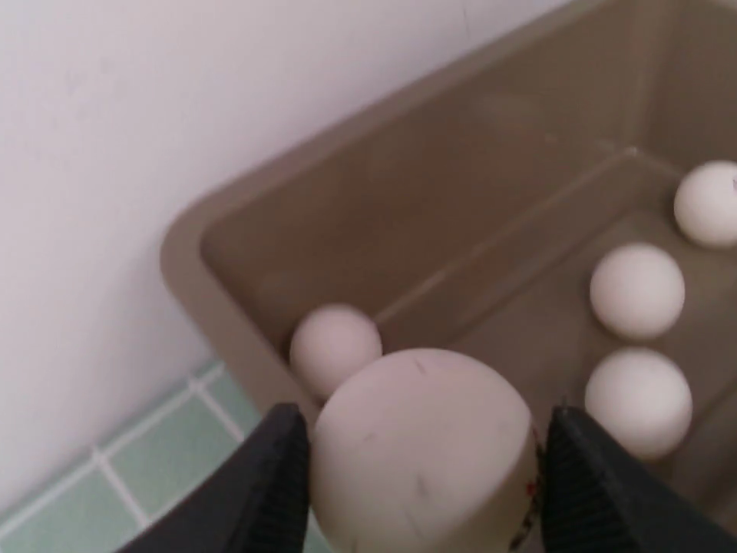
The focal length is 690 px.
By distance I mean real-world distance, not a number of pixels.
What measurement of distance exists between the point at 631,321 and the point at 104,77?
0.746 feet

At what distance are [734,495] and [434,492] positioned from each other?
8.51 inches

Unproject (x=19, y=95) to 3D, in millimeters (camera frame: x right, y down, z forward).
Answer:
(-105, -55, 218)

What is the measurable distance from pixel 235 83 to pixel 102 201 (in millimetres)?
67

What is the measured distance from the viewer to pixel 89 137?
24.1 centimetres

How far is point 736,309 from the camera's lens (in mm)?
319

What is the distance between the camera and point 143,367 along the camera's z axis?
1.019 ft

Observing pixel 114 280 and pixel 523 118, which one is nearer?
pixel 114 280

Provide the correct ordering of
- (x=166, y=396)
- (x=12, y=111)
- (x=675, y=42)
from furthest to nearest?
(x=675, y=42) → (x=166, y=396) → (x=12, y=111)

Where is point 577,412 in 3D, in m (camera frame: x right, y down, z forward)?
(0.035, 0.023, 0.113)

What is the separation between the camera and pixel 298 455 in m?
0.106

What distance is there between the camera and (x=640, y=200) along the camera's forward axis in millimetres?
374

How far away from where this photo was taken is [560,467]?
10.5 centimetres

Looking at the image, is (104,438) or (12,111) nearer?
(12,111)

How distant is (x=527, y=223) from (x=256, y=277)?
161 millimetres

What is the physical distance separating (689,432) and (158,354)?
0.230m

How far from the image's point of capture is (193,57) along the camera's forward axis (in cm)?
25.4

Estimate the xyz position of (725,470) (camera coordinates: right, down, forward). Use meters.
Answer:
(0.142, 0.077, 0.267)

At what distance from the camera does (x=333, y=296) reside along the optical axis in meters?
0.314

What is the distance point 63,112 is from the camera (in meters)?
0.231

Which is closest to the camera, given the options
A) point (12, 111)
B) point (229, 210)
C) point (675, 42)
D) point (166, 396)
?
point (12, 111)

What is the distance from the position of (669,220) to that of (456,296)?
12.5 centimetres
